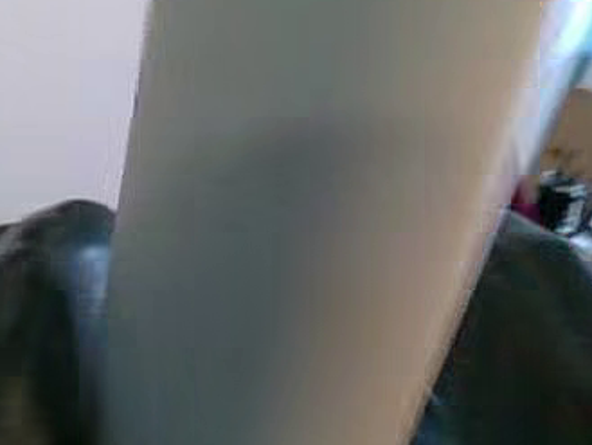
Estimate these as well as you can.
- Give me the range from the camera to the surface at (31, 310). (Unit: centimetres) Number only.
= 6.3
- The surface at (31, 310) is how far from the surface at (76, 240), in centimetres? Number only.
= 1.3
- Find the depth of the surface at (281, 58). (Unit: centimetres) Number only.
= 5.5
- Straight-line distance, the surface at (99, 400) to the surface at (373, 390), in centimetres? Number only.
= 2.5
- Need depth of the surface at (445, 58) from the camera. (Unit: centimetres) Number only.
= 5.6
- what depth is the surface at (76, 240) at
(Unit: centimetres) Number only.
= 7.5
